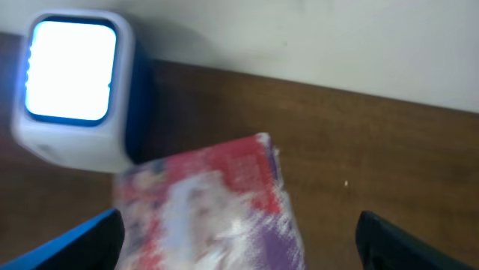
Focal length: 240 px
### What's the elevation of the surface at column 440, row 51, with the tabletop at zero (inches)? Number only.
2.8

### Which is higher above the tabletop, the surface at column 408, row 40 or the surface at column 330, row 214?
surface at column 408, row 40

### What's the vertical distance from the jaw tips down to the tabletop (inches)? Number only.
5.2

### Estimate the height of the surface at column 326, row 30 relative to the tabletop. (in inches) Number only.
2.9

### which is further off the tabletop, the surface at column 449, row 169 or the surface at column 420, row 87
surface at column 420, row 87

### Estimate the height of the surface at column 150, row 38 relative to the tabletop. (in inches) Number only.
1.2

